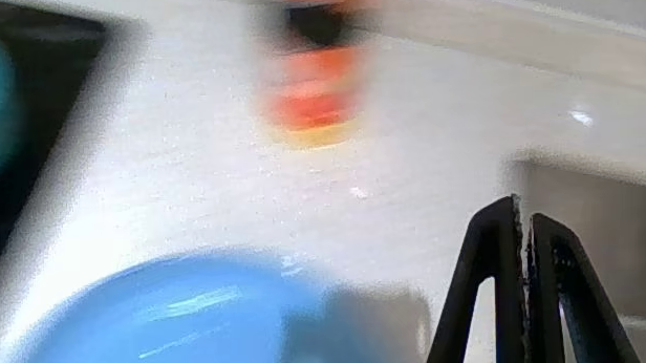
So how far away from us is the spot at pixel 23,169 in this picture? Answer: about 45.3cm
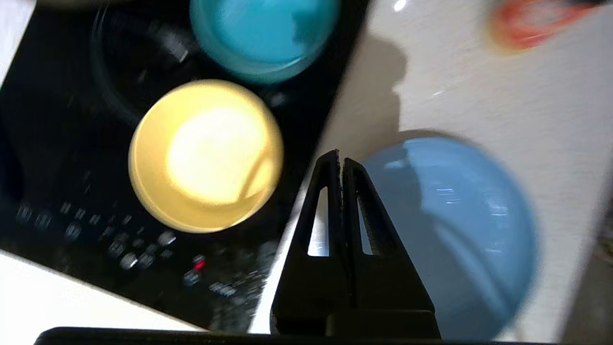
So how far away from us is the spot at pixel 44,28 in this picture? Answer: about 29.9cm
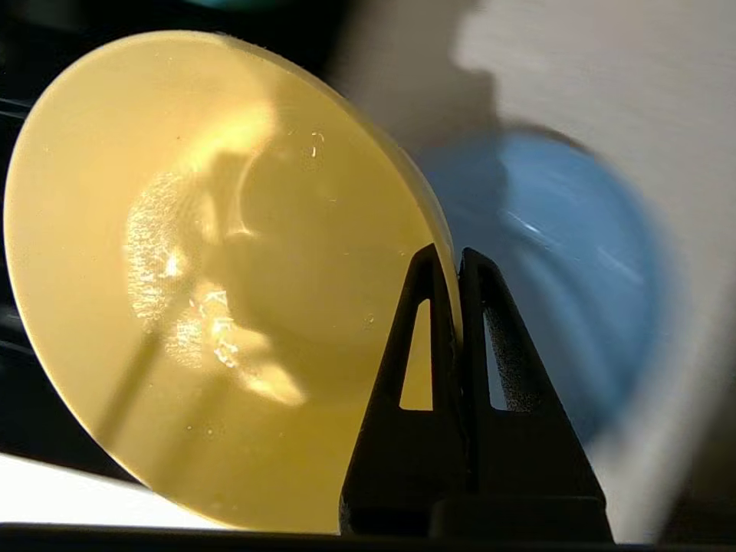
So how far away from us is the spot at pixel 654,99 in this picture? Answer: about 28.0cm
